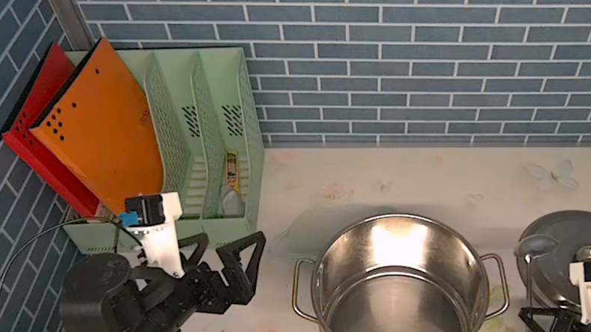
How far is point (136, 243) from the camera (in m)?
0.563
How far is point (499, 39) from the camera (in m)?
1.055
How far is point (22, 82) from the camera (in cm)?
88.4
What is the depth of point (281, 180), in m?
1.172
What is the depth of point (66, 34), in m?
1.008
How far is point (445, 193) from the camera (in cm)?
114.7
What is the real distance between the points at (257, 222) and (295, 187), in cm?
11.7
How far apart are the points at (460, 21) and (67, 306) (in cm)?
81.4
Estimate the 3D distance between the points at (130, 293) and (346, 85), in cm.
72.9
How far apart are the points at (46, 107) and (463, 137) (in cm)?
81.0
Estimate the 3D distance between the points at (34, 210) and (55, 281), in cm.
14.0
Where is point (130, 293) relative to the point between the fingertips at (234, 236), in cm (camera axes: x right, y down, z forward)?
-4.7, 3.7, -18.3
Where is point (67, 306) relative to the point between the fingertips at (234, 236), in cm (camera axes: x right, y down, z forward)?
-8.5, 4.2, -21.7
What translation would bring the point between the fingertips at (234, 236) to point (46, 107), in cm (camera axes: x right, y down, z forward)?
-33.3, -18.5, 16.9
